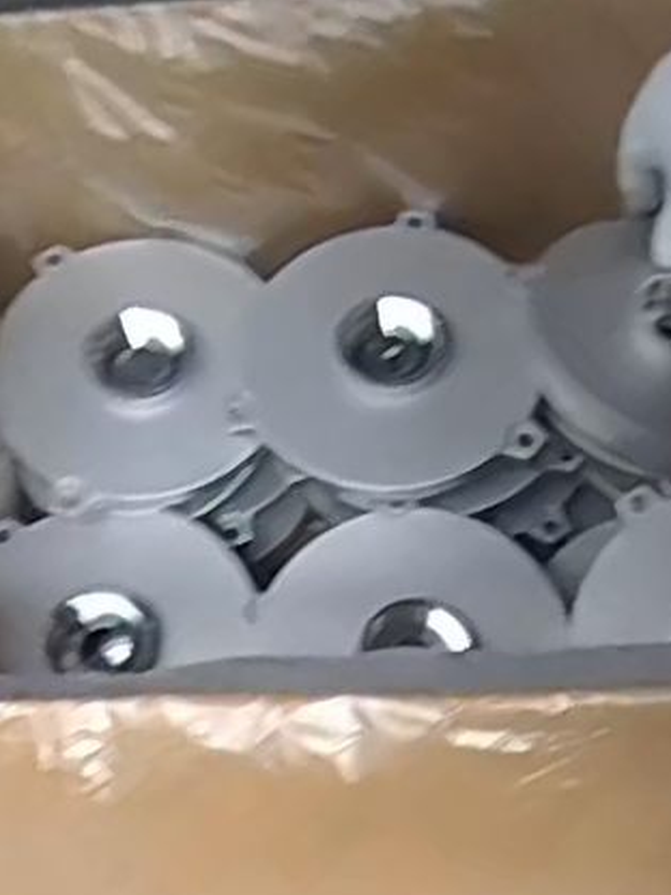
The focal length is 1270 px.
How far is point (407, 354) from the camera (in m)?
0.455
